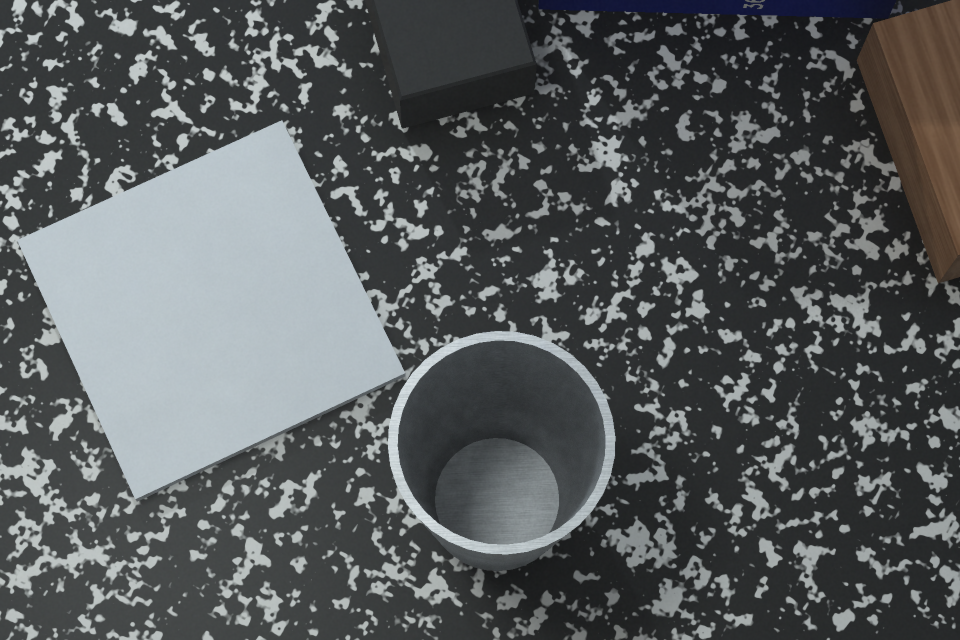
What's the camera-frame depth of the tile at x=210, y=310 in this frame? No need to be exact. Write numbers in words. eighty-nine centimetres
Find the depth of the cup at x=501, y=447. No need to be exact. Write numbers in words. eighty-eight centimetres
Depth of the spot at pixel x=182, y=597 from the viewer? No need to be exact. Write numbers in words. eighty-seven centimetres
